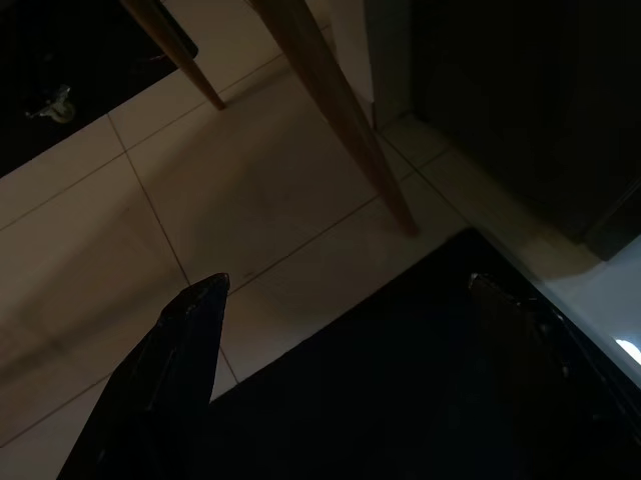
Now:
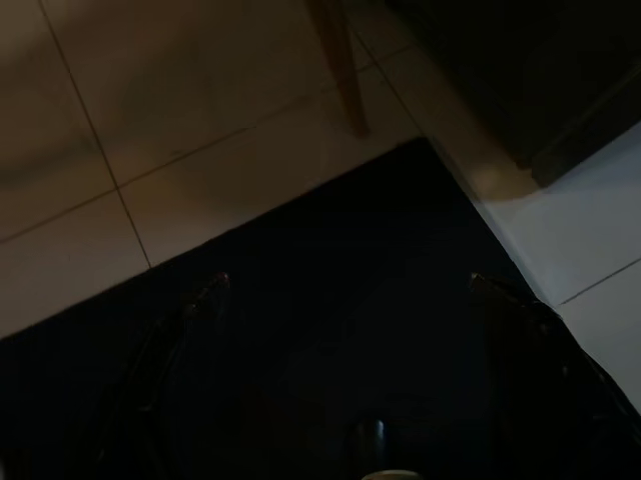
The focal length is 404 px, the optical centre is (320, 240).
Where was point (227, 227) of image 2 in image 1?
[303, 337]
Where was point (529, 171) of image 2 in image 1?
[584, 245]
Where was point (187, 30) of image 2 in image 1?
[248, 165]
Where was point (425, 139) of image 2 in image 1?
[474, 229]
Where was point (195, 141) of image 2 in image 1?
[265, 261]
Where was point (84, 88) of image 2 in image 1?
[169, 228]
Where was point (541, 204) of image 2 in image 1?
[605, 276]
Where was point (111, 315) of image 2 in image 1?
[208, 433]
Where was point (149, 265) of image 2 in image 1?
[237, 381]
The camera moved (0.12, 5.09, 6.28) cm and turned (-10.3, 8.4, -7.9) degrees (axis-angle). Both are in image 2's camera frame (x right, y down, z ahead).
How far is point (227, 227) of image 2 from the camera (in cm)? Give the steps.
Match in image 1: (303, 337)
Lens distortion: small
With the camera's turn undone = (303, 337) rotated by (10.3, -8.4, 7.9) degrees = (236, 257)
Parallax in y = 257 − 227 = 30 px
Pixels from centre = 257 − 240 = 17 px
Depth = (focal length × move down − pixels from centre × move ahead) ÷ parallax = (404 × 5.09 − 17 × 6.28) ÷ 30 = (2056.36 − 106.76) ÷ 30 = 1949.6 ÷ 30 = 65.0 cm
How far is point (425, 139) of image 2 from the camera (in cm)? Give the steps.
Match in image 1: (474, 229)
Lens distortion: small
With the camera's turn undone = (474, 229) rotated by (10.3, -8.4, 7.9) degrees = (416, 174)
Parallax in y = 174 − 139 = 35 px
Pixels from centre = 174 − 240 = -66 px
Depth = (focal length × move down − pixels from centre × move ahead) ÷ parallax = (404 × 5.09 − (-66) × 6.28) ÷ 35 = (2056.36 − (-414.48)) ÷ 35 = 2470.84 ÷ 35 = 70.6 cm
